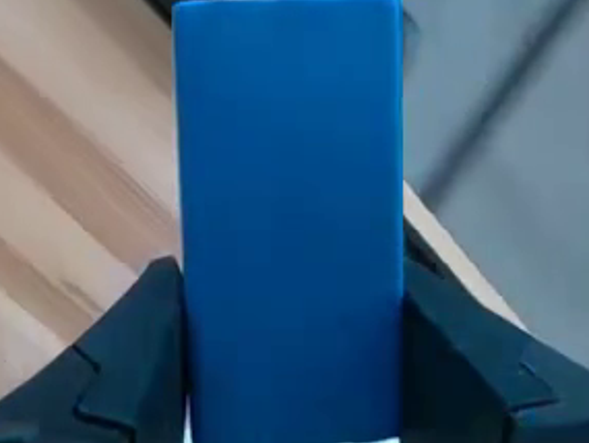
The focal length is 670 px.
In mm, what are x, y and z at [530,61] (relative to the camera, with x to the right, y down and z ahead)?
(597, -414, 1765)

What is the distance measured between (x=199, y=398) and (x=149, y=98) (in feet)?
0.81

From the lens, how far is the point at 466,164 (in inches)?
65.93

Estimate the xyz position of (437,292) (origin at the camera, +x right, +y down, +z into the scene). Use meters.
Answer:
(0.019, 0.009, 0.094)

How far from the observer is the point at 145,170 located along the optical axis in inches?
12.46

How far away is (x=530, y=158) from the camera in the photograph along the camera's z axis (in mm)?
1793

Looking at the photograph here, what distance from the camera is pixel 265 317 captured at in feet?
0.29

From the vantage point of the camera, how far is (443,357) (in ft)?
0.26

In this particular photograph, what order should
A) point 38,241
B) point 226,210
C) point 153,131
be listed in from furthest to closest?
point 153,131 > point 38,241 > point 226,210

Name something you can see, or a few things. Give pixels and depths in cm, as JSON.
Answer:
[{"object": "blue bar", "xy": [288, 216], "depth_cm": 8.6}]

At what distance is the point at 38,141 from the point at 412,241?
21.0 cm

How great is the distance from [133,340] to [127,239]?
0.25 m

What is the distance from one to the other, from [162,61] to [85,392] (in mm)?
273

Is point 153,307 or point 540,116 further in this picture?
point 540,116

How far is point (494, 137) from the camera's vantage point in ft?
5.64

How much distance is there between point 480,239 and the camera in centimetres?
172.0

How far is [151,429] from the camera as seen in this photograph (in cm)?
7.3

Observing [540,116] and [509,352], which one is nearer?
[509,352]
